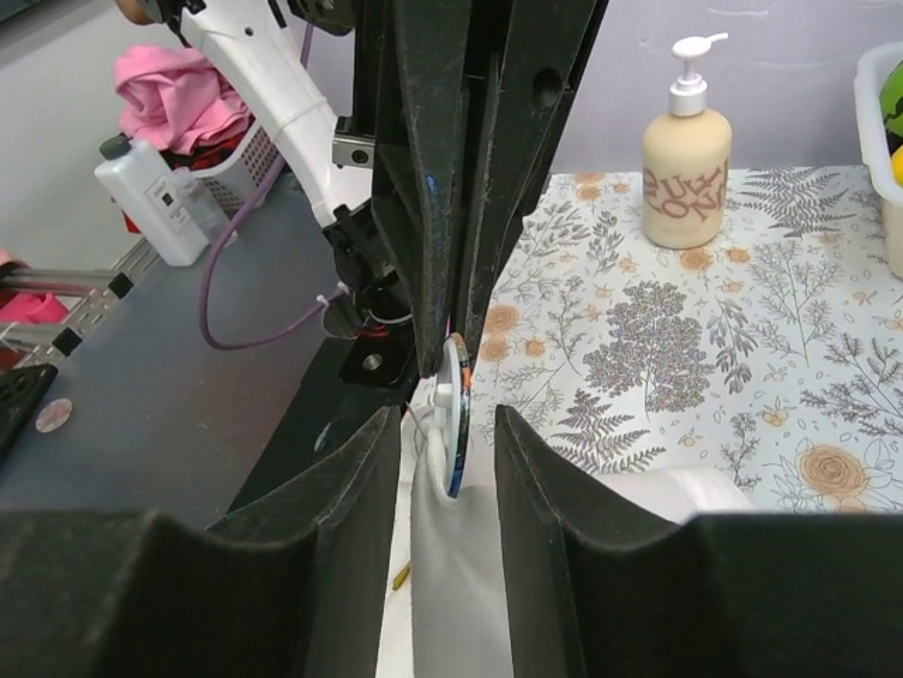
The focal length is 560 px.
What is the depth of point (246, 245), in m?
0.789
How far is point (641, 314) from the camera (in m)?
0.518
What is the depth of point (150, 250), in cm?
84.3
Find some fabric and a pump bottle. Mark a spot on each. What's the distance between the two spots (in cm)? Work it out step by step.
Fabric: pixel (184, 106), depth: about 77.0 cm
Pump bottle: pixel (687, 140), depth: about 48.2 cm
Gap in the image plane: about 60.3 cm
Depth gap = 77.0 - 48.2 = 28.8 cm
Total distance = sqrt(gap in the image plane^2 + depth gap^2) = sqrt(60.3^2 + 28.8^2) = 66.8 cm
